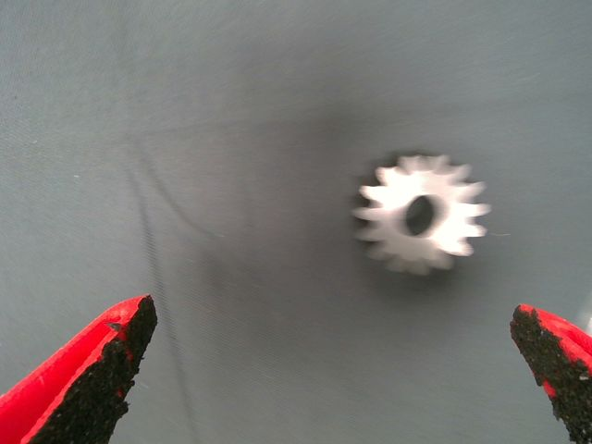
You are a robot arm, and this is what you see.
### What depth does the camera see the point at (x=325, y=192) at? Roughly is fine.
0.15 m

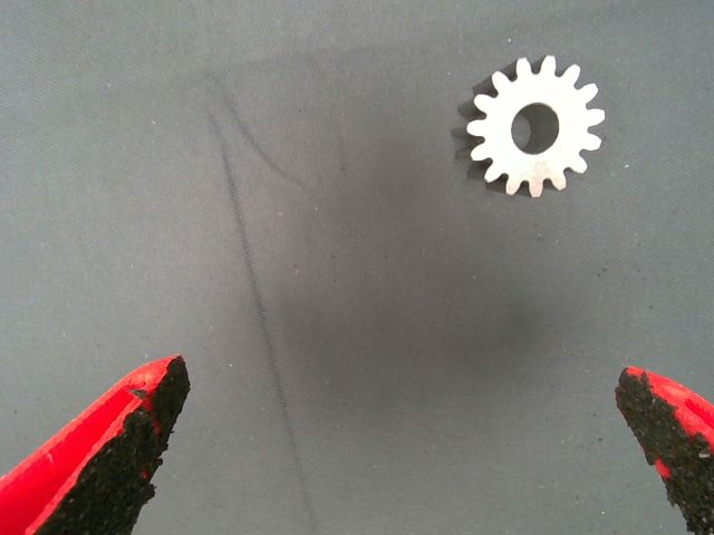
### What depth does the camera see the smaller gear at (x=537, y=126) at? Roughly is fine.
0.16 m

